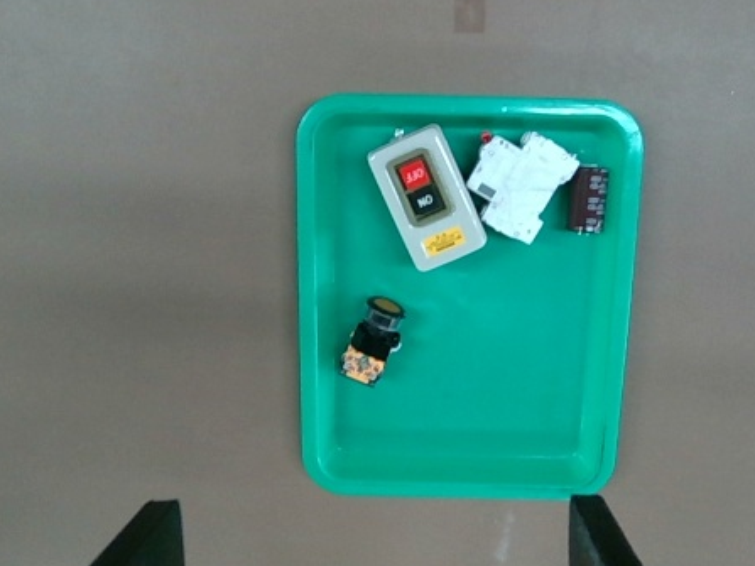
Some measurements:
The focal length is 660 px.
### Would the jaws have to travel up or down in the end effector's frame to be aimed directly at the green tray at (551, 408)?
down

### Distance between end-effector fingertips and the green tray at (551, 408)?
0.426 metres

